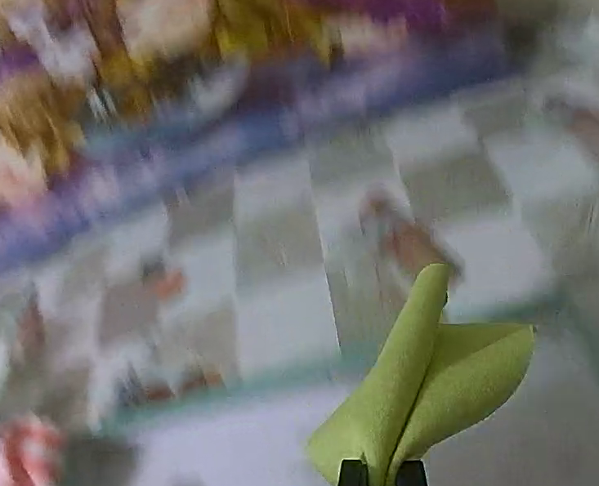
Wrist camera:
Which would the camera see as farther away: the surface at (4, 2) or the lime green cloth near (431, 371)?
Looks like the surface at (4, 2).
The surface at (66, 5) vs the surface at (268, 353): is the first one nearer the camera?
no
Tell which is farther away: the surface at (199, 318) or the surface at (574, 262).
It's the surface at (199, 318).
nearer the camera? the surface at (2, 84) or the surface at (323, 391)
The surface at (323, 391) is in front.
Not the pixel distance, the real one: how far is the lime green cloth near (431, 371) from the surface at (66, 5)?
I'd say 38.5 cm.
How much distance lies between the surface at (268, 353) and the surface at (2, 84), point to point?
Close to 33.5 cm.
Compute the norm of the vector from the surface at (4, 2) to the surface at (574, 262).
roughly 46.3 cm
